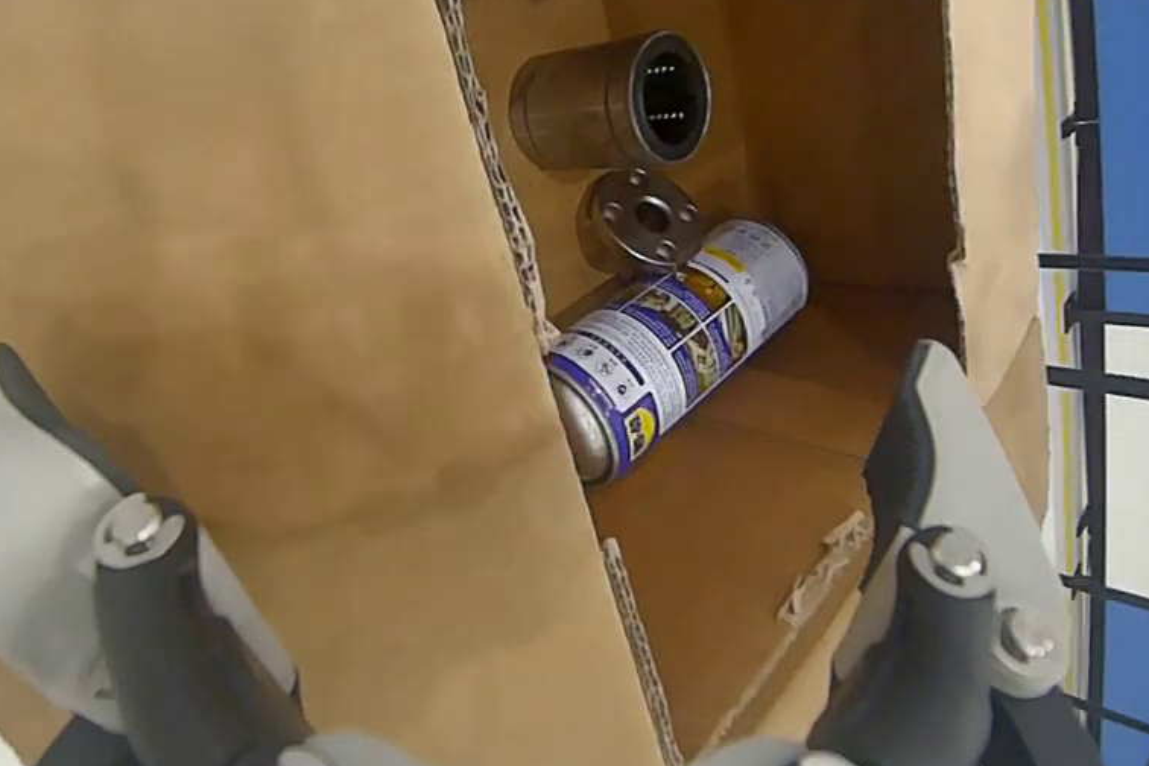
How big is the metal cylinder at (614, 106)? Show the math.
True size ≈ 8.4 cm
Edges: (511, 128), (709, 88)
Apparent size = sqrt((709 - 511)^2 + (128 - 88)^2) = 202 px
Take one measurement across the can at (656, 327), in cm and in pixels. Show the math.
True size ≈ 5.5 cm
Edges: (626, 295), (711, 388)
Apparent size = sqrt((711 - 626)^2 + (388 - 295)^2) = 126 px
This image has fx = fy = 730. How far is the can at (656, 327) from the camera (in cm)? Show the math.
Distance from the camera = focal length * true size / apparent size = 730 * 5.5 / 126 = 31.9 cm
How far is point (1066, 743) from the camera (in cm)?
7.4
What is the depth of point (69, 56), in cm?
9.9
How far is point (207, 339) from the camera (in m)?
0.112
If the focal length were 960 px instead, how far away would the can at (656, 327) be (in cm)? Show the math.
Distance from the camera = focal length * true size / apparent size = 960 * 5.5 / 126 = 41.9 cm
